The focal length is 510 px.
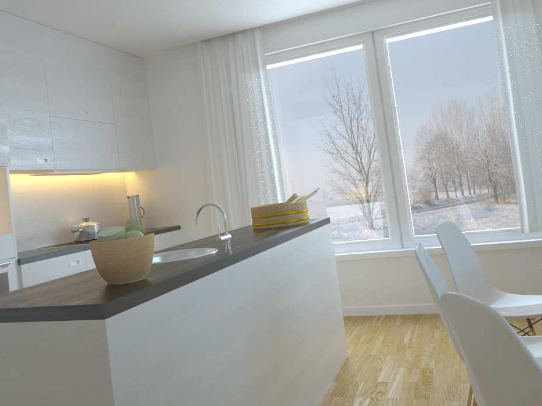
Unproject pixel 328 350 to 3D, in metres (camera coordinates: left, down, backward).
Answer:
(-0.34, 0.88, -3.16)

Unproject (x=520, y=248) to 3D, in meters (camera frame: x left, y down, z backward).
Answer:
(-1.96, 0.35, -4.11)

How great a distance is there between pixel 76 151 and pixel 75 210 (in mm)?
705

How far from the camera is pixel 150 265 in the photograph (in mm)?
1677

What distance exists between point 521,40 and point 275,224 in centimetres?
245

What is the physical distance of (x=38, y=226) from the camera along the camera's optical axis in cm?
421

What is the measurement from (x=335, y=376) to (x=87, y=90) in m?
3.03

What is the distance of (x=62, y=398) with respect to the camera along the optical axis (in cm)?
139

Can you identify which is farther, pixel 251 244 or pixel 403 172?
pixel 403 172

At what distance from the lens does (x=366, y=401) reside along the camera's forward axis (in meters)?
2.84

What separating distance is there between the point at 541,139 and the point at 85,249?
3538 mm

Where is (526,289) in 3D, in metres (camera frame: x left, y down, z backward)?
(-1.99, 0.68, -4.12)

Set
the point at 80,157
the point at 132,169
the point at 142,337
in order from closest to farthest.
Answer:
the point at 142,337, the point at 80,157, the point at 132,169

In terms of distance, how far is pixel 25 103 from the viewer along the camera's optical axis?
3.68 m

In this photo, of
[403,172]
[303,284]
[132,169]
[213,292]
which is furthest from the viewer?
[132,169]

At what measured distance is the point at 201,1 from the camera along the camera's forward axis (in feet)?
12.7

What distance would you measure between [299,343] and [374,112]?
2.48 metres

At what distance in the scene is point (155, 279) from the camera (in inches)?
64.4

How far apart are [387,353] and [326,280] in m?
0.72

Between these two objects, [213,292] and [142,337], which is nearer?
[142,337]

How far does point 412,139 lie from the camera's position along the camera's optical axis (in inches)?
174

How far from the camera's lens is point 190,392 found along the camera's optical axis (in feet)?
5.49

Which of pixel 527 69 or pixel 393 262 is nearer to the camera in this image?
pixel 527 69
